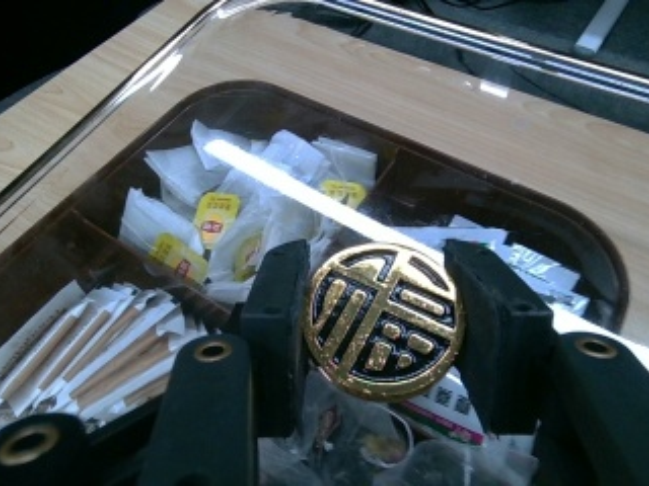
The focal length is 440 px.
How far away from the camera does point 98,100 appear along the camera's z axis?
1.197 feet

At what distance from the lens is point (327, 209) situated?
235 mm

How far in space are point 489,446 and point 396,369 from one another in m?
0.111

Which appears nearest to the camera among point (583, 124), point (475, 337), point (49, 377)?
point (475, 337)

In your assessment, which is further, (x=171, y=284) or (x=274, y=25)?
(x=274, y=25)

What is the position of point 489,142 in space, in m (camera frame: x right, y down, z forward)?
(0.121, -0.073, 0.318)

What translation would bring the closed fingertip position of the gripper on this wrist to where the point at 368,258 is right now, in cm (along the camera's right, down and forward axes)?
(-0.3, -0.3, -1.9)

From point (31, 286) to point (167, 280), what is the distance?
0.069 meters

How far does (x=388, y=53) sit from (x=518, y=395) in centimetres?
36.4

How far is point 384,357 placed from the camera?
0.084 m

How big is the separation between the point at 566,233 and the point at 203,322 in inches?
7.11

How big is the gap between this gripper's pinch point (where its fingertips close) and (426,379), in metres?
0.037

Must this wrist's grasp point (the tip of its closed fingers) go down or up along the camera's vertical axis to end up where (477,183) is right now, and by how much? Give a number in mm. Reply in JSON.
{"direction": "up", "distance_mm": 37}

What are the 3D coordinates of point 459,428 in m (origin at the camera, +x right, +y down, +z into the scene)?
(0.055, 0.075, 0.176)

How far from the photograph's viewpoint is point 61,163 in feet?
1.077

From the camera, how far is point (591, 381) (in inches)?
2.33

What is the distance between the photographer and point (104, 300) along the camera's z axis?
23.0 cm

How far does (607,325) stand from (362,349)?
14.9 cm

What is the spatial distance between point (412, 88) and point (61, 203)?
26.4 centimetres

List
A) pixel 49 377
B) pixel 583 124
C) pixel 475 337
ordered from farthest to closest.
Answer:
pixel 583 124 → pixel 49 377 → pixel 475 337

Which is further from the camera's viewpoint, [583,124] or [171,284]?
[583,124]

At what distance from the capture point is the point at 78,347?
213mm

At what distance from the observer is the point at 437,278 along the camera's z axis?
0.295 ft

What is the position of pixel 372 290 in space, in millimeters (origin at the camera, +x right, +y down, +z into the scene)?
(10, 10, 90)

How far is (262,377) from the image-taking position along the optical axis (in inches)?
2.89

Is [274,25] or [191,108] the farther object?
[274,25]

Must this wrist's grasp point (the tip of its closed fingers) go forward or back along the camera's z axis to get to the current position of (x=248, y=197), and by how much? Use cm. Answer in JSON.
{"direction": "forward", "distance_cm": 12.3}
